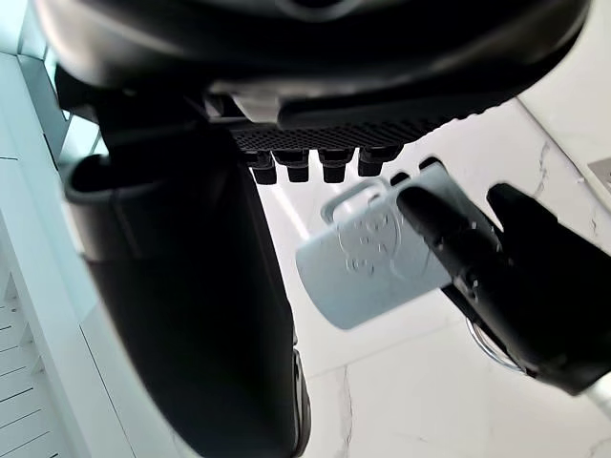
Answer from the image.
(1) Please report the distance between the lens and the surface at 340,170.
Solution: Approx. 122 millimeters.
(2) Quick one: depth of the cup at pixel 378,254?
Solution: Approx. 174 millimeters.
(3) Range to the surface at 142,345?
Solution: Approx. 47 millimeters.
